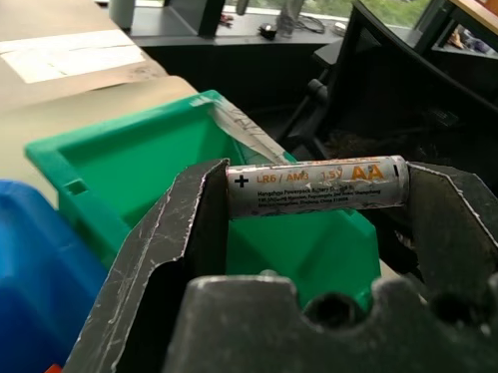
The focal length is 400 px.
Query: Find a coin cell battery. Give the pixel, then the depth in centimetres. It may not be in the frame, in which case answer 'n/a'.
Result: n/a
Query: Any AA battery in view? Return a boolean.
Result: True
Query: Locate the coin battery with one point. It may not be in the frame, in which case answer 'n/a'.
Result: n/a
